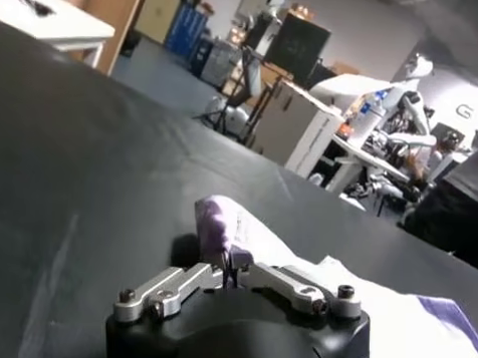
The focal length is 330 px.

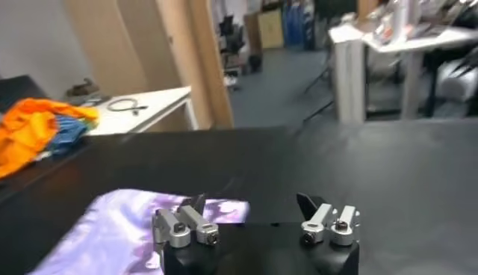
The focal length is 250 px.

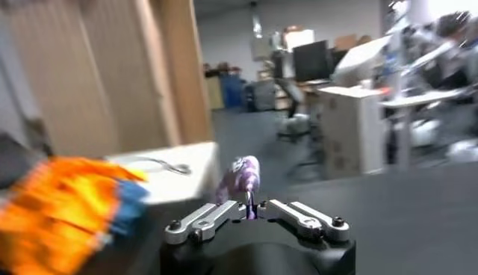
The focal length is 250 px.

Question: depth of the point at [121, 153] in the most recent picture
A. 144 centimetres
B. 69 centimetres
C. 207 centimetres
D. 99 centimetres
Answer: C.

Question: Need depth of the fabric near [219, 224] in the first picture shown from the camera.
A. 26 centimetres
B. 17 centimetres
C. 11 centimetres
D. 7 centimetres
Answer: A.

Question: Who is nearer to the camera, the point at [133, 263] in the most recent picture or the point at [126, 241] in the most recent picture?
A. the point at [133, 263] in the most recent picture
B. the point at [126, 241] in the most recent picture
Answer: A.

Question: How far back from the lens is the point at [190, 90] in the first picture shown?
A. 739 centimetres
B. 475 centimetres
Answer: B.

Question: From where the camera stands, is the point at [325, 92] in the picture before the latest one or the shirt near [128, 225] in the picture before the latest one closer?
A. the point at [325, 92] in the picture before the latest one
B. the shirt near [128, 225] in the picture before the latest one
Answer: B.

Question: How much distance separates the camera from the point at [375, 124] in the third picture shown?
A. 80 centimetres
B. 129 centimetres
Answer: B.

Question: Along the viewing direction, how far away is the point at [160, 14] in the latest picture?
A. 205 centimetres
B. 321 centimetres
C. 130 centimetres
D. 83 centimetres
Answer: A.

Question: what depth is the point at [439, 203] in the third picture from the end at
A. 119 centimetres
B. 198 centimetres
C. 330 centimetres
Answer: A.

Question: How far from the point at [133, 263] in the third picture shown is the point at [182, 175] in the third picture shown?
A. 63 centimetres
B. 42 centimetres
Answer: B.

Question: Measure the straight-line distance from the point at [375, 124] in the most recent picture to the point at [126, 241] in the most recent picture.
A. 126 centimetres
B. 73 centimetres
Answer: A.

